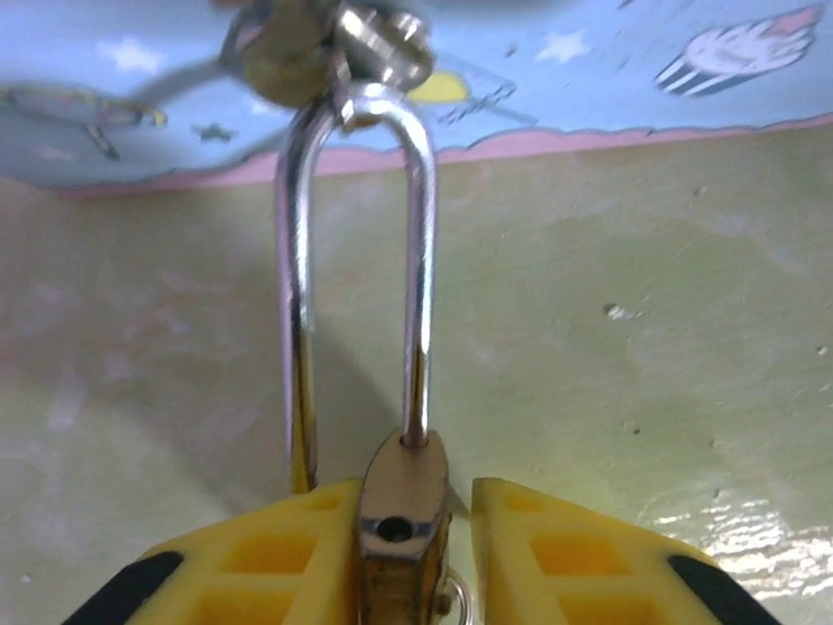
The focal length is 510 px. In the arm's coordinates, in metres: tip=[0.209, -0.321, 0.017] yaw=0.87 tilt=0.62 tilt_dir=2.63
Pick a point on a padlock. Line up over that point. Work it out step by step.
Padlock: pixel (401, 527)
Going straight down, the gripper lands at: (422, 472)
Error right in the picture ~ 0.001 m
Error up in the picture ~ -0.002 m
Picture right, in the arm's axes = (cos(yaw), sin(yaw)) = (cos(0.87), sin(0.87)) = (0.645, 0.764)
Picture up, in the arm's axes = (-sin(yaw), cos(yaw)) = (-0.764, 0.645)
Move = error right * picture right + error up * picture up = 0.001 * (0.645, 0.764) + (-0.002) * (-0.764, 0.645) = (0.002, -0.001) m
Target = tip + move = (0.209, -0.321) + (0.002, -0.001) = (0.211, -0.322) m
Length of the move = sqrt(0.002**2 + (-0.001)**2) = 0.002 m
Lined up to begin with (within 0.02 m)? 0.002 < 0.02, so yes
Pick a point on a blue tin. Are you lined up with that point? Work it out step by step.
Blue tin: pixel (586, 65)
Going straight down, the gripper lands at: (422, 472)
Error right in the picture ~ 0.026 m
Error up in the picture ~ 0.061 m
Picture right, in the arm's axes = (cos(yaw), sin(yaw)) = (cos(0.87), sin(0.87)) = (0.645, 0.764)
Picture up, in the arm's axes = (-sin(yaw), cos(yaw)) = (-0.764, 0.645)
Move = error right * picture right + error up * picture up = 0.026 * (0.645, 0.764) + 0.061 * (-0.764, 0.645) = (-0.030, 0.059) m
Target = tip + move = (0.209, -0.321) + (-0.030, 0.059) = (0.179, -0.262) m
Length of the move = sqrt((-0.030)**2 + 0.059**2) = 0.066 m
Lined up (within 0.02 m)? 0.066 >= 0.02, so no
